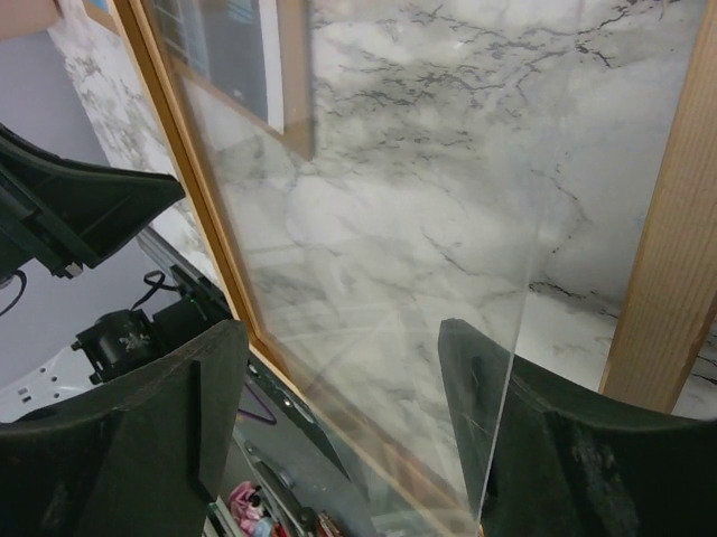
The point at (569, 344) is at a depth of 15.4 cm.
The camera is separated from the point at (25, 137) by 61.8 cm.
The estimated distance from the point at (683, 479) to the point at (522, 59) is 11.0 cm.
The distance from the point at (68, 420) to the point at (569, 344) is 14.7 cm.
